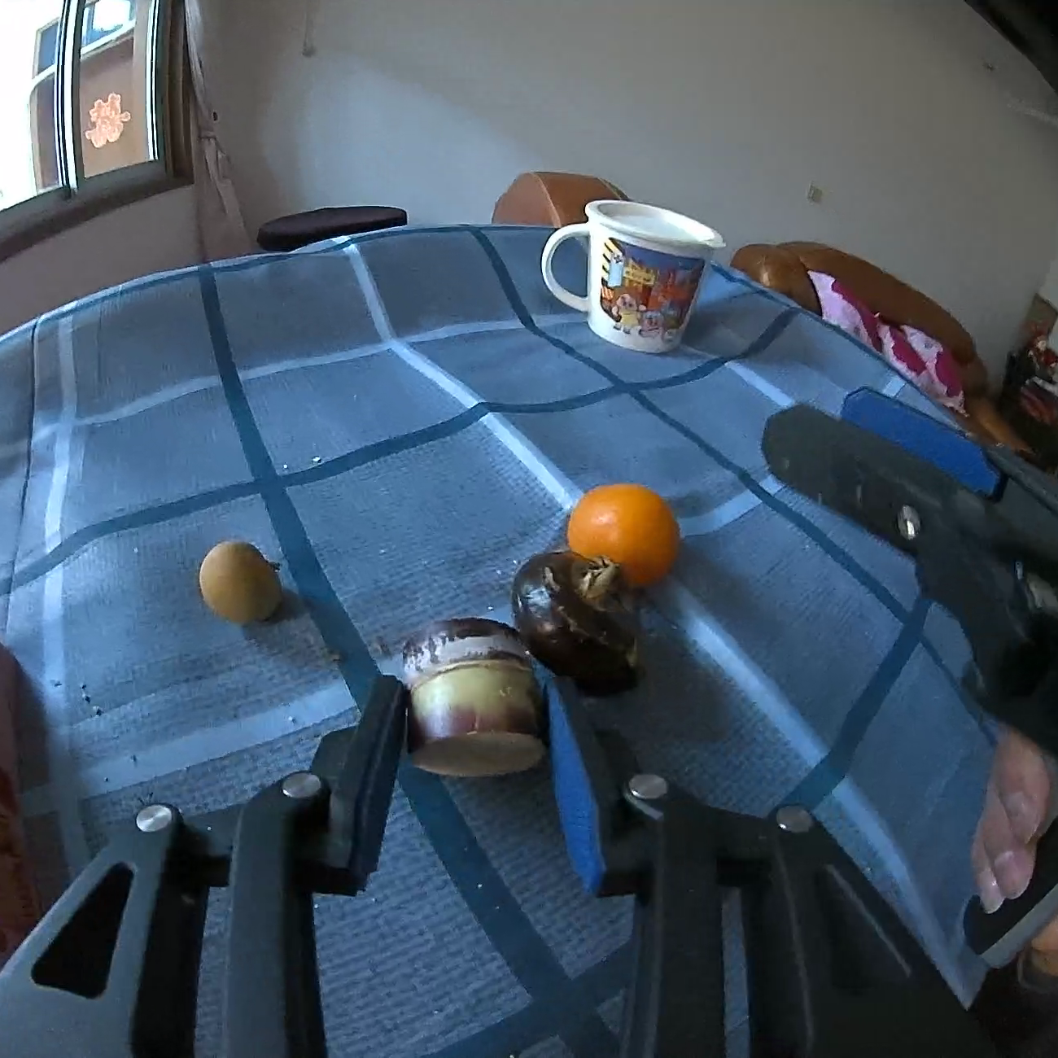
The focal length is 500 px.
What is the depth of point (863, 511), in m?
0.077
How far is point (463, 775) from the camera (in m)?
0.115
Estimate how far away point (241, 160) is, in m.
1.616
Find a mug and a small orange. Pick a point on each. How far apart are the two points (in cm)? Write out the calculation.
Mug: at (647, 255), depth ≈ 25.9 cm
Small orange: at (628, 526), depth ≈ 14.7 cm
Offset in the image plane ≈ 19.4 cm
Depth offset = 25.9 − 14.7 = 11.2 cm
Straight-line distance = √(offset in the image plane² + depth offset²) = √(19.4² + 11.2²) = 22.4 cm
